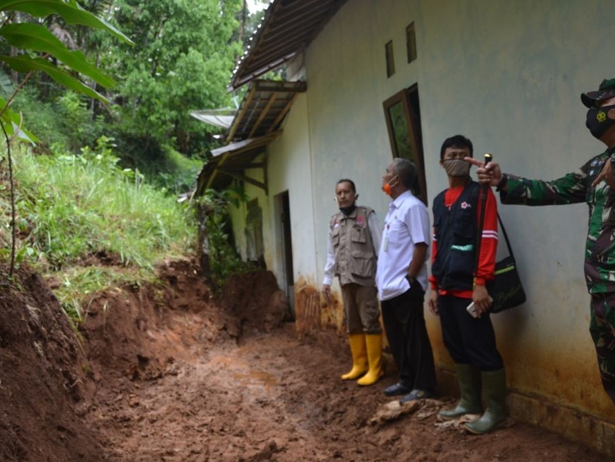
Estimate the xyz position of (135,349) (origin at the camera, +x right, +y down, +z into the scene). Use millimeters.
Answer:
(-1855, 1275, 5728)

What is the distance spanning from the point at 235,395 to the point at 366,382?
4.24 ft

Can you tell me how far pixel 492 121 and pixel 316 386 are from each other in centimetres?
302

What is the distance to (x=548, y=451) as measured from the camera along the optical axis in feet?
9.54

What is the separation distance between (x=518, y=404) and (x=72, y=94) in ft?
50.5

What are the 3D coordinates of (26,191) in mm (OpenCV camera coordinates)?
(-3682, -517, 7005)

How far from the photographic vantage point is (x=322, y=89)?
6.88 meters

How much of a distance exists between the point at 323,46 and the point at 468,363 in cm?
474

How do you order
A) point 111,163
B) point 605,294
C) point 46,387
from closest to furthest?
point 605,294 → point 46,387 → point 111,163

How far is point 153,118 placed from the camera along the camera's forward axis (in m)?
14.6

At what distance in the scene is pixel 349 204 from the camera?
198 inches

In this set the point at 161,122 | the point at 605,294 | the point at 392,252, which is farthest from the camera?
the point at 161,122

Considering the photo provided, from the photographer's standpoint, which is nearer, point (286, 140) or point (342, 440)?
point (342, 440)

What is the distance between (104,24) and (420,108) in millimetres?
2645

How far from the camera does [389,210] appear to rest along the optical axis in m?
4.67

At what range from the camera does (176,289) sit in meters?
7.82

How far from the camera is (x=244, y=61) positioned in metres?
6.96

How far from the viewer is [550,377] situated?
3203 millimetres

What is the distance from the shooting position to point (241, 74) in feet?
24.8

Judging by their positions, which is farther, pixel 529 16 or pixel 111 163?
pixel 111 163

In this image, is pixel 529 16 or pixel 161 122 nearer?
pixel 529 16

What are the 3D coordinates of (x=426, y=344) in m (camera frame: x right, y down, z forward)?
(0.94, 0.90, 4.15)

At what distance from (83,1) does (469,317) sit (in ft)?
37.1
